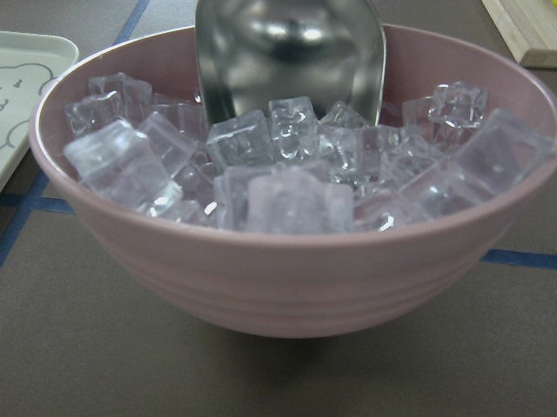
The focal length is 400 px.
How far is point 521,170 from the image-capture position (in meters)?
0.116

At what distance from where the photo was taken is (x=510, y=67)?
0.176 metres

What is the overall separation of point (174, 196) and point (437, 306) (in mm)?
160

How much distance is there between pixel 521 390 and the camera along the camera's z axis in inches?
7.83

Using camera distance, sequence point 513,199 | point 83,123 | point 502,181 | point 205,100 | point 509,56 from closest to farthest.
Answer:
1. point 513,199
2. point 502,181
3. point 83,123
4. point 205,100
5. point 509,56

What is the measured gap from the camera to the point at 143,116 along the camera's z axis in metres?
0.180

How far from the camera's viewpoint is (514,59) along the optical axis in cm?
36.8

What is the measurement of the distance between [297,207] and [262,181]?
0.014m

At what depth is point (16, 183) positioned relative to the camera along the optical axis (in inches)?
10.06

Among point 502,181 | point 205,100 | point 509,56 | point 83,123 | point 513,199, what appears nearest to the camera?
point 513,199

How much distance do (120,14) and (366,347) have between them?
1.187 ft

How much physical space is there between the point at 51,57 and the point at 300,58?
240 mm

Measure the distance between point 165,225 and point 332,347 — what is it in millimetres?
138

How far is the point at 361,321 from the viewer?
12.9cm

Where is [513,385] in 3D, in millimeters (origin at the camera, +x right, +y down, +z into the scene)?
(117, 87, 200)

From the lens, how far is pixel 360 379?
19.7 centimetres

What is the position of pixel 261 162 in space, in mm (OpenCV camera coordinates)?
(-8, -21, 175)

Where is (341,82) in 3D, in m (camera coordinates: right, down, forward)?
(0.031, -0.064, 0.202)

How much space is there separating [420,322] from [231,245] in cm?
15.8

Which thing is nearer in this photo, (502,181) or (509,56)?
(502,181)

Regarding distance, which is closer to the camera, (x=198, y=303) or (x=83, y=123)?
(x=198, y=303)

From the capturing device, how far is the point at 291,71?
0.648ft

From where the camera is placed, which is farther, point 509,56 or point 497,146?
point 509,56
